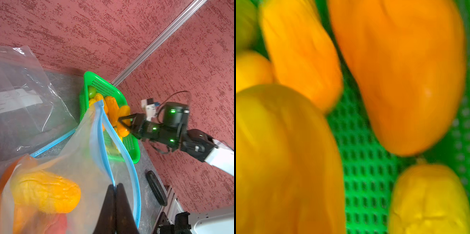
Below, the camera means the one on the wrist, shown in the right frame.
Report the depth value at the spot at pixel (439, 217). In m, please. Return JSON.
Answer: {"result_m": 0.164}
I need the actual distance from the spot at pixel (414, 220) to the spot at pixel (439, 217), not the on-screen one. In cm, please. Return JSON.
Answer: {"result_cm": 1.3}
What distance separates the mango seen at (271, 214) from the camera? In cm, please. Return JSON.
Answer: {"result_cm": 6.5}
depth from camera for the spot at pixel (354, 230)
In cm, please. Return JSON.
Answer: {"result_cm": 20.0}
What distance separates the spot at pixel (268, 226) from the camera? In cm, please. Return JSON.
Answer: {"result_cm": 6.4}
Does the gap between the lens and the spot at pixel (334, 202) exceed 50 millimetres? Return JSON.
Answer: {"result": true}
